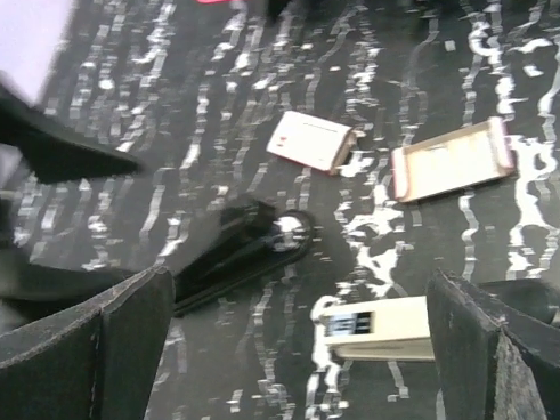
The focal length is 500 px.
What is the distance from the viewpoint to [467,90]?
343mm

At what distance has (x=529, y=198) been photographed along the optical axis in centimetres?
29.0

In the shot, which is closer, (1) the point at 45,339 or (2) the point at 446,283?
(1) the point at 45,339

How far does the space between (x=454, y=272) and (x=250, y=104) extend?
264 mm

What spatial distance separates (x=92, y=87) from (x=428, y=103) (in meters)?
0.49

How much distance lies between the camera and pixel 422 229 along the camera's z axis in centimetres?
32.5

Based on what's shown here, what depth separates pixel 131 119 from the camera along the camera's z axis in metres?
0.60

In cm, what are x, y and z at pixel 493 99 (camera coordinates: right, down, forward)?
(14.6, -7.5, 32.8)

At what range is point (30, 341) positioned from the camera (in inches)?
3.65

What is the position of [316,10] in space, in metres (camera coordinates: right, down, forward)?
(0.036, -0.189, 0.471)

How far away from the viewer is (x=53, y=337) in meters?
0.09

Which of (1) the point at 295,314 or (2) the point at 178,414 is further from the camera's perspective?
(2) the point at 178,414

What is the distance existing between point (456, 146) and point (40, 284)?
0.27 meters

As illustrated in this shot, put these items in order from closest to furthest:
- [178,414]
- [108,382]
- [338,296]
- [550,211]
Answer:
[108,382] → [550,211] → [338,296] → [178,414]

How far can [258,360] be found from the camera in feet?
1.21

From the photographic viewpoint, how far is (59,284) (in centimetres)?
28.0

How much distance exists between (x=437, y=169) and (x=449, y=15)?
0.13 metres

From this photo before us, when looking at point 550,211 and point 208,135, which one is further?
point 208,135

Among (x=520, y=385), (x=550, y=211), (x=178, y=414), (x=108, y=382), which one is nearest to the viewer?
(x=520, y=385)

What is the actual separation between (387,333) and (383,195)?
117mm

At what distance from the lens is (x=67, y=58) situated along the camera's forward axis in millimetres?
770

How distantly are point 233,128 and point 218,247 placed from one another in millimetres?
168

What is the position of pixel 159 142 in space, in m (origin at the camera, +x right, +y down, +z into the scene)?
(-0.129, -0.073, 0.548)
